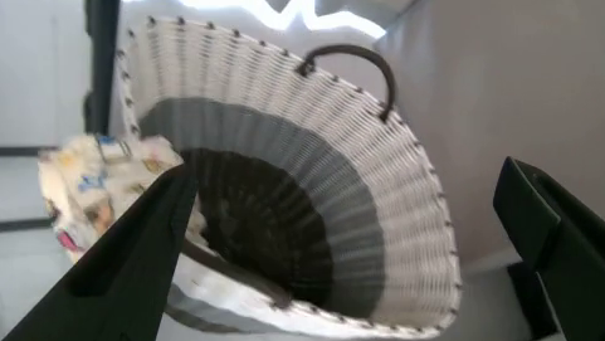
<question>What is the true 3D distance from the surface at x=432, y=322 to the surface at x=521, y=108 (centimetres)? Answer in a sentence.</question>
<answer>distance from the surface at x=432, y=322 to the surface at x=521, y=108 is roughly 71.7cm</answer>
<question>Work out which of the surface at x=61, y=39 and the surface at x=414, y=305 is closer to the camera. Answer in a sentence.</question>
<answer>Between the surface at x=61, y=39 and the surface at x=414, y=305, the lens is nearest to the surface at x=414, y=305.</answer>
<question>how far the surface at x=272, y=1 from the surface at x=61, y=39
Measure in centimetres. Answer in a sentence.</question>
<answer>A straight line from the surface at x=272, y=1 to the surface at x=61, y=39 would be 55.2cm long.</answer>
<question>Let me check the distance from the surface at x=414, y=305 to the surface at x=391, y=272. Measure in centimetres. Answer in a sentence.</question>
<answer>A straight line from the surface at x=414, y=305 to the surface at x=391, y=272 would be 8.1cm long.</answer>
<question>What's the camera's distance to the surface at x=432, y=322 (centimetres)? Answer in a sentence.</question>
<answer>Seen from the camera, the surface at x=432, y=322 lies at a depth of 51.1cm.</answer>
